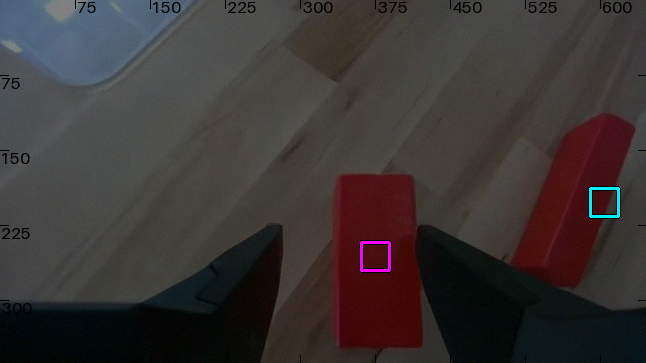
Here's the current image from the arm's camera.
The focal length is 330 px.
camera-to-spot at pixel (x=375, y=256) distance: 4.5 in
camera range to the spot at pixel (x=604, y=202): 5.0 in
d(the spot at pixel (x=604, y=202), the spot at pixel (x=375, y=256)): 3.7 in
